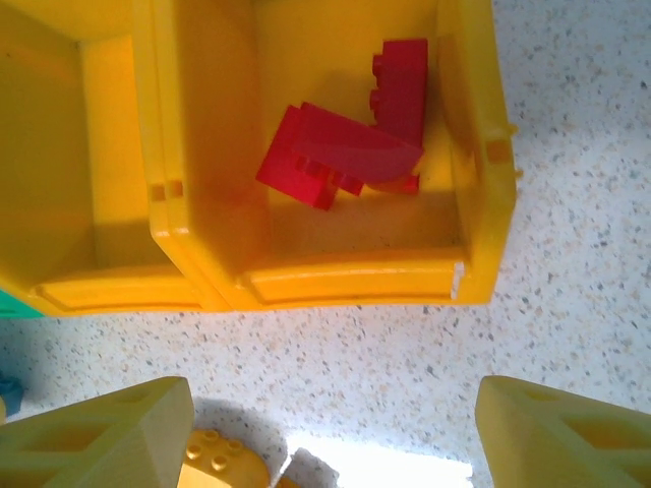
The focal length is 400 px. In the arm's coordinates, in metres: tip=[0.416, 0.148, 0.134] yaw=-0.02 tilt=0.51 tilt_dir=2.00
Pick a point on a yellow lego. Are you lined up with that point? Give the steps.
Yellow lego: pixel (219, 463)
Where the gripper would land: (387, 312)
Offset right in the picture ≈ -0.088 m
Offset up in the picture ≈ -0.081 m
Picture right, in the arm's axes = (cos(yaw), sin(yaw)) = (cos(-0.02), sin(-0.02)) = (1.000, -0.020)
Picture up, in the arm's axes = (-sin(yaw), cos(yaw)) = (0.020, 1.000)
Move = offset right · picture right + offset up · picture up = -0.088 · (1.000, -0.020) + (-0.081) · (0.020, 1.000) = (-0.090, -0.079) m
Goal = tip + move = (0.416, 0.148) + (-0.090, -0.079) = (0.326, 0.069) m
Distance to move = √((-0.090)² + (-0.079)²) = 0.120 m
Lined up (within 0.02 m)? 0.120 ≥ 0.02, so no
